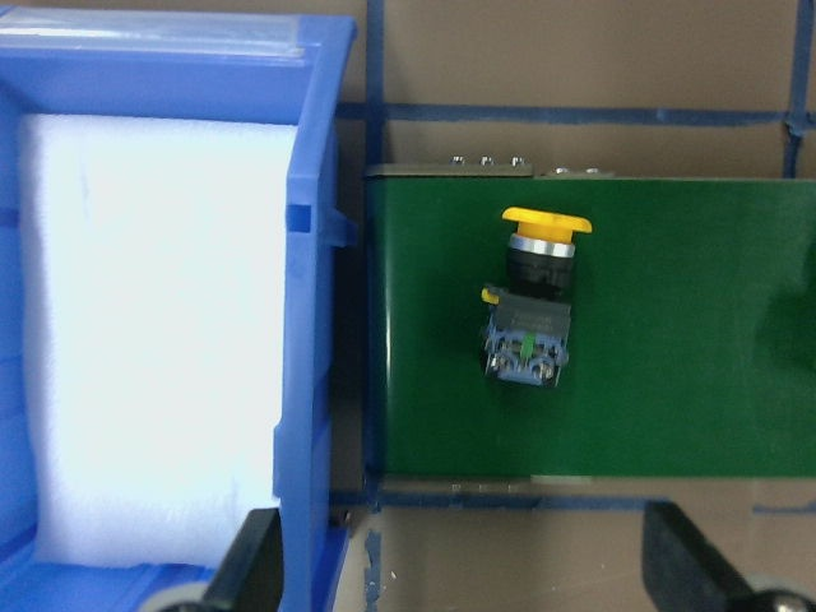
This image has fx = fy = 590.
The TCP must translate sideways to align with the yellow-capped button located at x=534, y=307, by 1.7 in right.
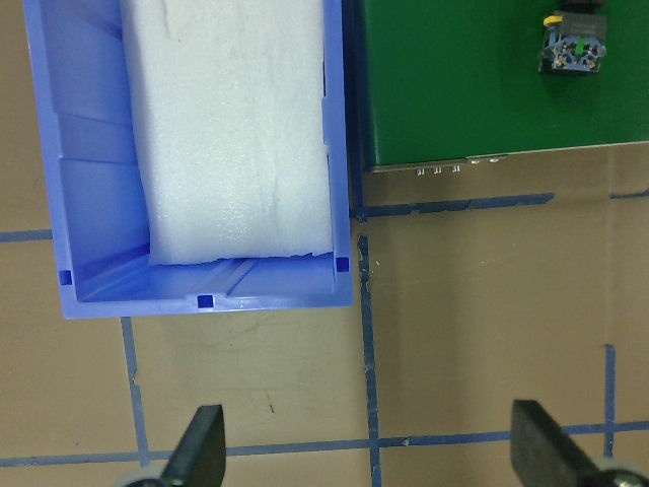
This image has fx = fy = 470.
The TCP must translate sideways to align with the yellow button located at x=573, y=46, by 6.7 in right.
